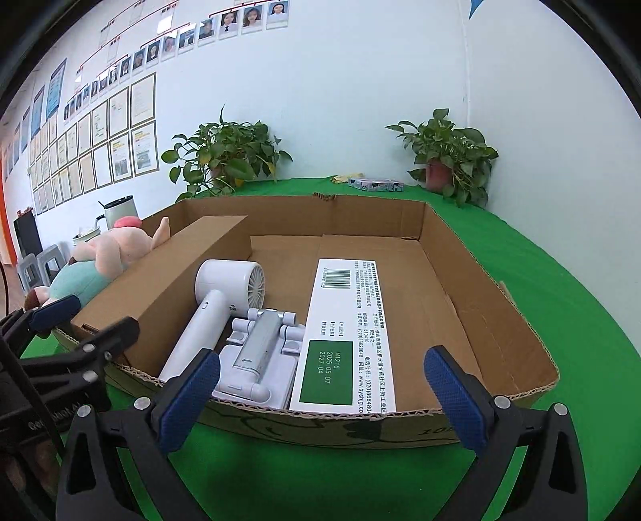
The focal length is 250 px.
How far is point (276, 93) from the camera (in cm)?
95.8
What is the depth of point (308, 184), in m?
0.993
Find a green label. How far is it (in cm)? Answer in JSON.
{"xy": [327, 372], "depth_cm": 13.8}
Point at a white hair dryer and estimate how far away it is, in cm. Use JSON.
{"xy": [216, 305], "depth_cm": 19.6}
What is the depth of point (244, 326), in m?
0.196
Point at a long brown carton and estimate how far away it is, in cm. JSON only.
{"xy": [168, 281], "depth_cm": 17.7}
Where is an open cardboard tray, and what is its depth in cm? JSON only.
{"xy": [493, 289], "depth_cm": 17.8}
